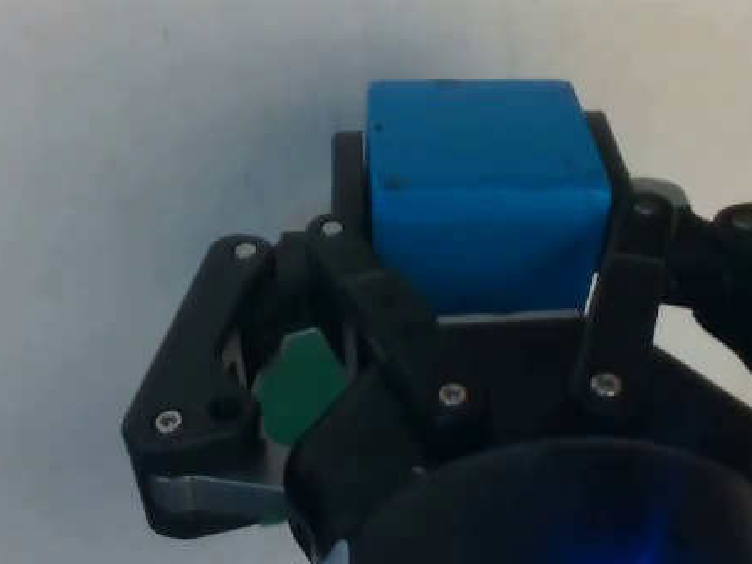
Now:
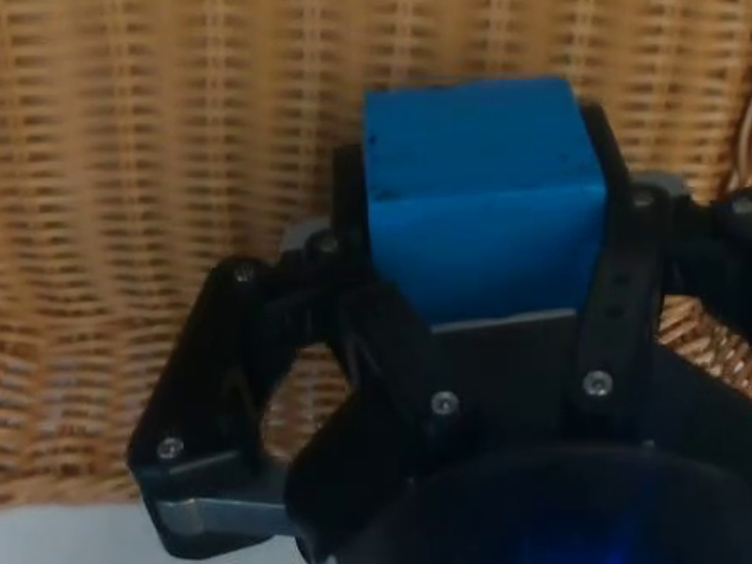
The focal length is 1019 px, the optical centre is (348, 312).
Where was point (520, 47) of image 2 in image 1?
out of view
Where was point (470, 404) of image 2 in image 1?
moved
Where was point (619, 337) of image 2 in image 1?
moved
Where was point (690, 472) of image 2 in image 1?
on the gripper
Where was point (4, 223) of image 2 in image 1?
out of view
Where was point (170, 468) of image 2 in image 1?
moved
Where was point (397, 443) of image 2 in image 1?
moved
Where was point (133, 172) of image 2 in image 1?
out of view
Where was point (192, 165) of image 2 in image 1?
out of view
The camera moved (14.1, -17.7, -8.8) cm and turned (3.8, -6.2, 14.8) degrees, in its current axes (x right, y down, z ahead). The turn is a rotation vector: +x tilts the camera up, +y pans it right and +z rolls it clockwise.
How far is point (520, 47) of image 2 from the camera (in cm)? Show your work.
Same point in image 1: out of view, so can't triangulate
Depth by eye: about 28.6 cm
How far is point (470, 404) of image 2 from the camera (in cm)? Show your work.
Same point in image 1: it moved, so can't triangulate
Depth by eye: about 13.4 cm
